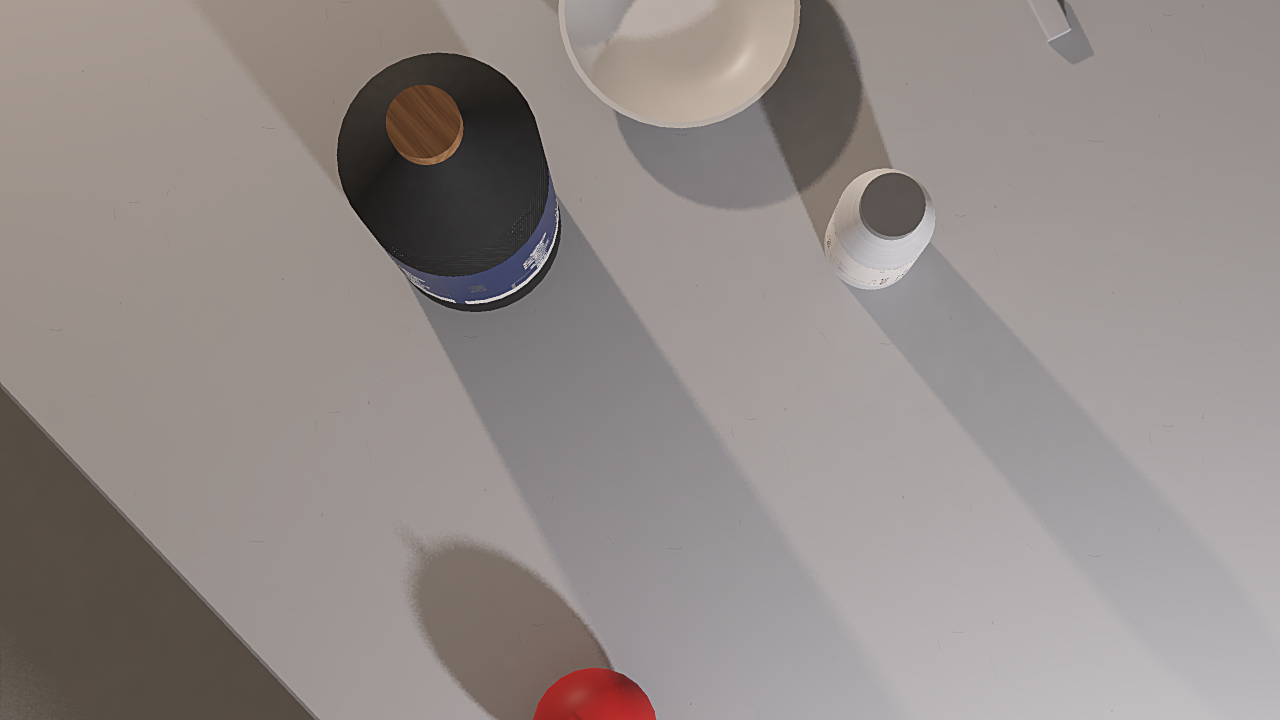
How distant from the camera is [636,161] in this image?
55.25 inches

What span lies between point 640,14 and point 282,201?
20.8cm

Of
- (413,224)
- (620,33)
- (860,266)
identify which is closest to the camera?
(413,224)

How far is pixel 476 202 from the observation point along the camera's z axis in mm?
1142

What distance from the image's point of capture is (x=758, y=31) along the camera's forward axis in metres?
1.401

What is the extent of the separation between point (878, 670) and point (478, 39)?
0.384 m

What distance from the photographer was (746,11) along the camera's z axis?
55.31 inches

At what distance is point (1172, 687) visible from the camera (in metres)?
1.378

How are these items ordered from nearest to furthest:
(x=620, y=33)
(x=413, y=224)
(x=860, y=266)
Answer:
(x=413, y=224)
(x=860, y=266)
(x=620, y=33)

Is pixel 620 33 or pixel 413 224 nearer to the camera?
pixel 413 224

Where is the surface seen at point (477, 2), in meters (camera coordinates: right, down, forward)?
(-0.084, -0.185, 1.411)

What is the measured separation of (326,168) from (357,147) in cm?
26.0

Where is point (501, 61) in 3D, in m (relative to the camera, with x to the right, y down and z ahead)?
(-0.072, -0.154, 1.408)

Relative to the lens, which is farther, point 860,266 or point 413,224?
point 860,266

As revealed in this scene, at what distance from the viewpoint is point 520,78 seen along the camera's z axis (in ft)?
4.618

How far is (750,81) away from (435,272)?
241 millimetres

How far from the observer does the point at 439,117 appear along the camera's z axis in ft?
3.580

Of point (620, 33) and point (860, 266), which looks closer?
point (860, 266)

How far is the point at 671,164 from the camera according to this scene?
1.403 metres

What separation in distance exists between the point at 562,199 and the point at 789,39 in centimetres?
14.2

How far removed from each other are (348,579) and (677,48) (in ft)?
1.051

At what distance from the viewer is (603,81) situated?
54.70 inches

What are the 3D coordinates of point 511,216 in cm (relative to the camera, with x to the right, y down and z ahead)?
(-5.5, -6.1, 116.3)
